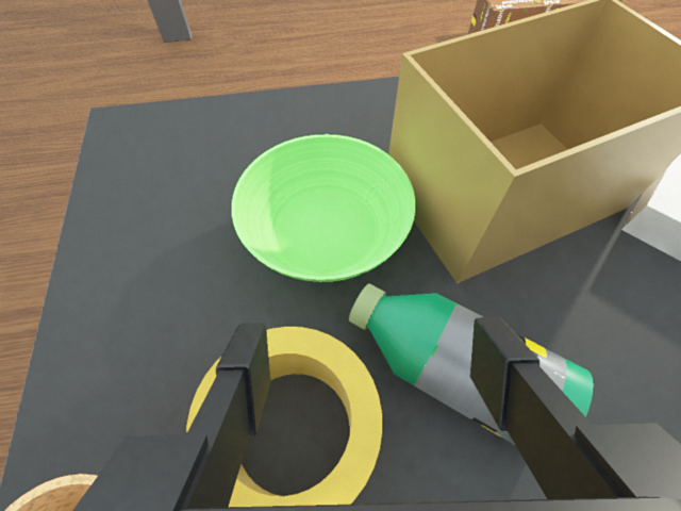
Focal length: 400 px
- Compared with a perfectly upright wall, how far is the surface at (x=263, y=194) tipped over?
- 35 deg.
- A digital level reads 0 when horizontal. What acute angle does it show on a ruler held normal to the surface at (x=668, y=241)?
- 0 deg.
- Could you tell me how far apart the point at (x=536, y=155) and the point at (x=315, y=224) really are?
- 231 millimeters.
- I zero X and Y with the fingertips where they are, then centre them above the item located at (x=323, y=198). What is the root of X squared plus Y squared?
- 158 millimeters.
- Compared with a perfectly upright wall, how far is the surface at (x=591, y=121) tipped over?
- 0 deg.
